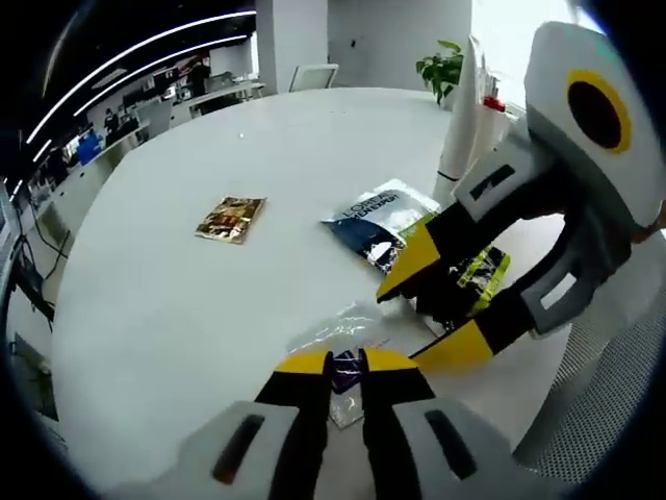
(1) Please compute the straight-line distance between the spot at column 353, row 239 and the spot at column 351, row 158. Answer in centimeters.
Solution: 16.5 centimeters.
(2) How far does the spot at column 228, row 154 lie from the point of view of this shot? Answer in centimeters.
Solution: 32.7 centimeters.
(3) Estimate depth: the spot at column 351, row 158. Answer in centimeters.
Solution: 29.5 centimeters.
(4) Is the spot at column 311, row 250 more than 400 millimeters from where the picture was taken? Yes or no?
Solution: No.
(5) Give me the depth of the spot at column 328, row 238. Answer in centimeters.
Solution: 19.0 centimeters.
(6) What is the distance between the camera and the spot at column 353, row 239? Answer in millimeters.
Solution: 183 millimeters.
